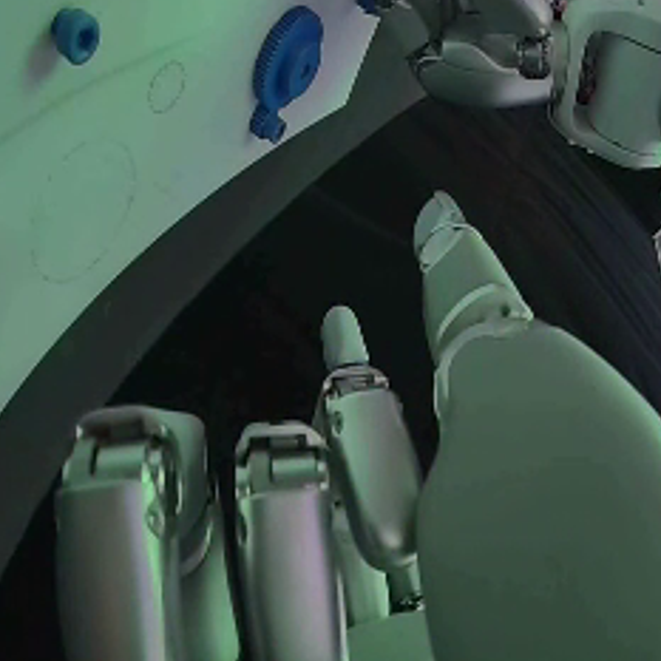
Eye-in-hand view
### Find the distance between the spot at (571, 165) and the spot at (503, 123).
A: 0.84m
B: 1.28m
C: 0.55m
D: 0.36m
C

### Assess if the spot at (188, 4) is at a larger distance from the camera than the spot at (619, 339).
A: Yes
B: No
B

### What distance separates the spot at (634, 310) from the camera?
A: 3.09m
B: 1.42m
B

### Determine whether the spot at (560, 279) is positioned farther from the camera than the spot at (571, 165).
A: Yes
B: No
B

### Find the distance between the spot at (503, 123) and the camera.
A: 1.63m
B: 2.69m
A

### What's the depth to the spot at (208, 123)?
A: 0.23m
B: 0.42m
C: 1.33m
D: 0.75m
A

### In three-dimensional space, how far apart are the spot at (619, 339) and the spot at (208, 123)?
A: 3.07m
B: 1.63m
B

